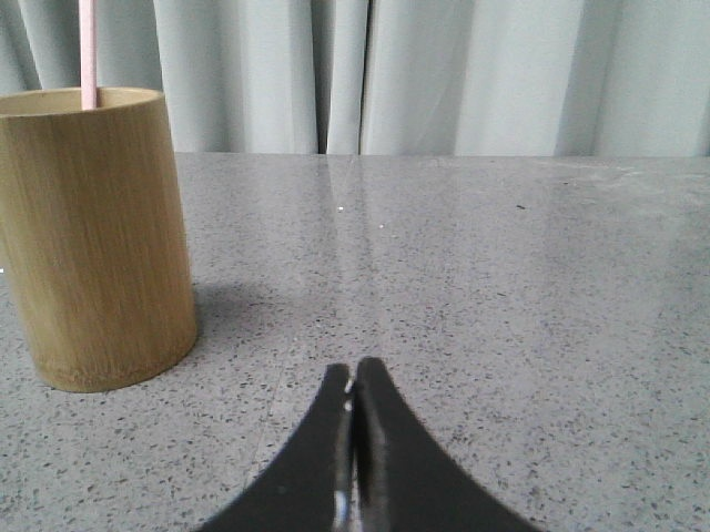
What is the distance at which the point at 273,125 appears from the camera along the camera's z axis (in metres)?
0.674

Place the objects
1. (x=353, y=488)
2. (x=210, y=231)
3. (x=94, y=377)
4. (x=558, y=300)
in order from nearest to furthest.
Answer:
(x=353, y=488)
(x=94, y=377)
(x=558, y=300)
(x=210, y=231)

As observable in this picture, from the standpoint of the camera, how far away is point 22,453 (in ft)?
0.730

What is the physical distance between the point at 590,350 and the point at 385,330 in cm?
10.7

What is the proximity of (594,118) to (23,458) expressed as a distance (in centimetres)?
65.0

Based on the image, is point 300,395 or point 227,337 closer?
point 300,395

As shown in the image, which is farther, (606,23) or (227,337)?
(606,23)

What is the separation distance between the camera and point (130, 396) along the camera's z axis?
0.834 ft

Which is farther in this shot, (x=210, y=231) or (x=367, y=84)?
(x=367, y=84)

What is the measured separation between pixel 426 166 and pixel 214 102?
0.918 ft

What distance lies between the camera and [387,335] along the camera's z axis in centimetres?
30.0

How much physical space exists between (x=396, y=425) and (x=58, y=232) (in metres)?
0.190

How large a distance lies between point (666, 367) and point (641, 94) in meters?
0.463

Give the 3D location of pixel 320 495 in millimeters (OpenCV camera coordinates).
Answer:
(-4, 30, 67)

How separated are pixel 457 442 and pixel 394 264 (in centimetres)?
17.3

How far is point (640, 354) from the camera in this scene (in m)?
0.283

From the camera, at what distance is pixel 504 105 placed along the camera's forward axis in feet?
2.130

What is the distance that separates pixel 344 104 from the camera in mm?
650

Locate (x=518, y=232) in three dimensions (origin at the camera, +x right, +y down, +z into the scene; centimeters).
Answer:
(13.3, -1.7, 43.6)

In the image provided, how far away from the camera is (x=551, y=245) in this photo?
16.23 inches

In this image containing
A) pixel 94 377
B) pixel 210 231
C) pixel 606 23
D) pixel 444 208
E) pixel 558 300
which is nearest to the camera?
pixel 94 377

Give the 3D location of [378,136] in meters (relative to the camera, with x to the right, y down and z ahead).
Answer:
(0.033, -0.141, 0.661)

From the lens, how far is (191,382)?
0.864ft
